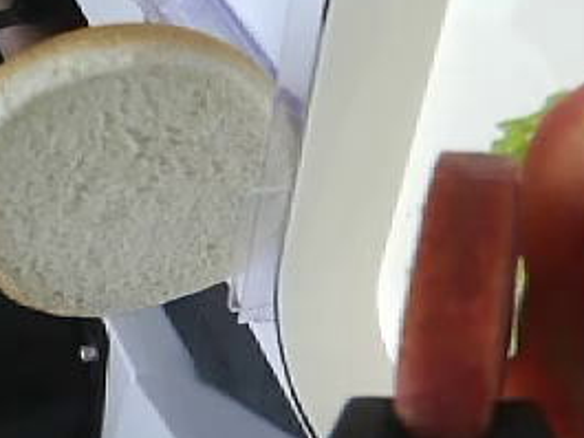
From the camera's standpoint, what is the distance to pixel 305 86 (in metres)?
0.242

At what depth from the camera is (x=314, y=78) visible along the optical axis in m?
0.236

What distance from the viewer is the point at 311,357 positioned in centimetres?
27.3

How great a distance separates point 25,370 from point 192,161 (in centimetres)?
18.7

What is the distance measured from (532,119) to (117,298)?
17.9cm

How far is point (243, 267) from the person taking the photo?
308mm

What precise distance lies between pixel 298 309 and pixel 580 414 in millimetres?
123

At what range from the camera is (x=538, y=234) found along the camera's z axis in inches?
6.25

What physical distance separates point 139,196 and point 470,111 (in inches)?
4.18

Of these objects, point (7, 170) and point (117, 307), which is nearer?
point (7, 170)

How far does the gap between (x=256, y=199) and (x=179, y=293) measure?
43 millimetres

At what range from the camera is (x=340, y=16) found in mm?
227

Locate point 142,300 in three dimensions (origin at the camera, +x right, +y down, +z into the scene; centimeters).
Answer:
(-4.3, 2.3, 32.2)

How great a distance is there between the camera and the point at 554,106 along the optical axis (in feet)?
0.504

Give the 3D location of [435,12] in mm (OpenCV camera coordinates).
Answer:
(31, -45, 229)

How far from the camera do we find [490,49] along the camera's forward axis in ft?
0.707

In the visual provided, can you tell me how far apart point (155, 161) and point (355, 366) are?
0.075 meters

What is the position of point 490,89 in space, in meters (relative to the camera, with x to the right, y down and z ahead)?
(0.041, -0.027, 0.217)

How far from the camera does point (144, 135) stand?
283mm

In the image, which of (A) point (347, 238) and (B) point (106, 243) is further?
(B) point (106, 243)
